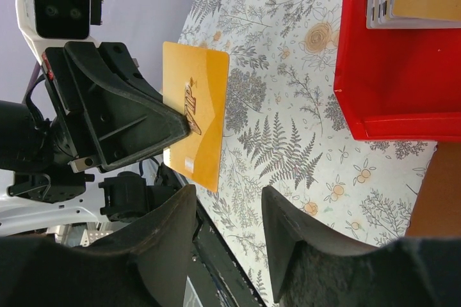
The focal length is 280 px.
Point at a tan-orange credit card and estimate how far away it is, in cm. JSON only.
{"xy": [196, 112], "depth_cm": 16.5}
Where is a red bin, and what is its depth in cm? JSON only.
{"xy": [416, 83], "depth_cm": 26.9}
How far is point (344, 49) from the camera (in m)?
0.245
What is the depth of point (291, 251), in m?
0.077
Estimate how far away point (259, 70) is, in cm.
43.8
